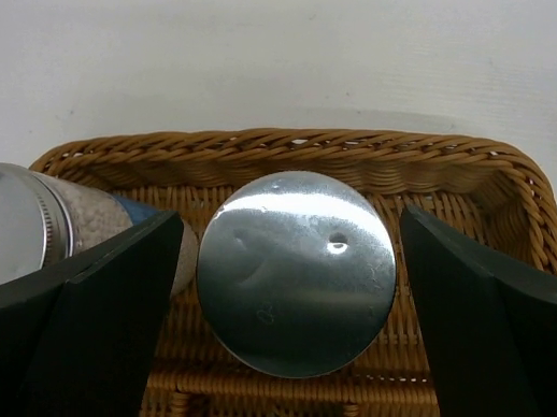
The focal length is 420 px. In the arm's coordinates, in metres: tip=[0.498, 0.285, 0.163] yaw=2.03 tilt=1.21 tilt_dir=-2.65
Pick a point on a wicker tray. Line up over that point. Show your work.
Wicker tray: pixel (480, 185)
Where the gripper would land: (289, 217)
Gap right in the image ≈ 0.100 m
Gap up in the image ≈ 0.037 m
Image right, in the arm's axes = (cos(yaw), sin(yaw)) = (cos(2.03), sin(2.03)) = (-0.443, 0.896)
Image up, in the arm's axes = (-sin(yaw), cos(yaw)) = (-0.896, -0.443)
Move = gap right · image right + gap up · image up = 0.100 · (-0.443, 0.896) + 0.037 · (-0.896, -0.443) = (-0.077, 0.073) m
New position = tip + move = (0.498, 0.285) + (-0.077, 0.073) = (0.421, 0.358) m
Distance to move = √((-0.077)² + 0.073²) = 0.106 m
Lined up to begin with (within 0.02 m)? 0.106 ≥ 0.02, so no
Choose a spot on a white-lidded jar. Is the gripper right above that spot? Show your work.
White-lidded jar: pixel (26, 220)
Where the gripper would land: (289, 217)
Gap right in the image ≈ -0.078 m
Gap up in the image ≈ -0.004 m
Image right, in the arm's axes = (cos(yaw), sin(yaw)) = (cos(2.03), sin(2.03)) = (-0.443, 0.896)
Image up, in the arm's axes = (-sin(yaw), cos(yaw)) = (-0.896, -0.443)
Move = gap right · image right + gap up · image up = -0.078 · (-0.443, 0.896) + (-0.004) · (-0.896, -0.443) = (0.038, -0.068) m
New position = tip + move = (0.498, 0.285) + (0.038, -0.068) = (0.536, 0.217) m
Distance to move = √(0.038² + (-0.068)²) = 0.078 m
Lined up (within 0.02 m)? 0.078 ≥ 0.02, so no
